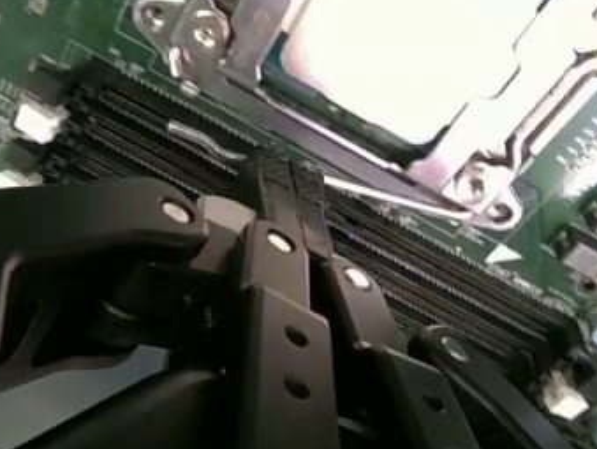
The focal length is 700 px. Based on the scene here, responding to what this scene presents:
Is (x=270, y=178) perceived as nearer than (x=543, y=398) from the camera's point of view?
Yes

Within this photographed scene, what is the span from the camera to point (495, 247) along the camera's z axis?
181 millimetres

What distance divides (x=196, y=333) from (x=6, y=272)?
38 mm

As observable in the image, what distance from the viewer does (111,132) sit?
16.7 cm

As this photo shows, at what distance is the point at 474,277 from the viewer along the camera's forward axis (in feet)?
0.604

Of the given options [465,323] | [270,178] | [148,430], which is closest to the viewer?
[148,430]

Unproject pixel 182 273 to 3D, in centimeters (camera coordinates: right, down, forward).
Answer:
(-1.8, 0.8, 10.6)

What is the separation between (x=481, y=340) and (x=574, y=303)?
0.025 metres

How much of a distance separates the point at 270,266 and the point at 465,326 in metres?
0.099

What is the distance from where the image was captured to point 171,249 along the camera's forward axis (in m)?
0.104

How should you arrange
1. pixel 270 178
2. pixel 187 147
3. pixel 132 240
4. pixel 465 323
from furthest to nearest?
pixel 465 323, pixel 187 147, pixel 270 178, pixel 132 240

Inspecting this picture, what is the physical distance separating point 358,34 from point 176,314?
0.237 ft

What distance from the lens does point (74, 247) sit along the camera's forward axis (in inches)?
3.54

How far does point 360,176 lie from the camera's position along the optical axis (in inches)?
6.75

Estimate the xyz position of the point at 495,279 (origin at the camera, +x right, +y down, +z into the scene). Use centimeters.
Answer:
(5.0, 1.4, 18.5)

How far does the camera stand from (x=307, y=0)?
0.144 meters

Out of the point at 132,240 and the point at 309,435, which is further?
the point at 132,240

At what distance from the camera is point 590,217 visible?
0.559 ft

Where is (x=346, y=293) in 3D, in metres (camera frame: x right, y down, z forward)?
(0.008, 0.011, 0.117)

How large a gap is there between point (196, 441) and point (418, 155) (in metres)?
0.103

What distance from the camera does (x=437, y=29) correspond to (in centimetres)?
14.4

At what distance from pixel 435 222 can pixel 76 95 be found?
91mm

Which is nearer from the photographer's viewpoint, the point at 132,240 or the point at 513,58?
the point at 132,240
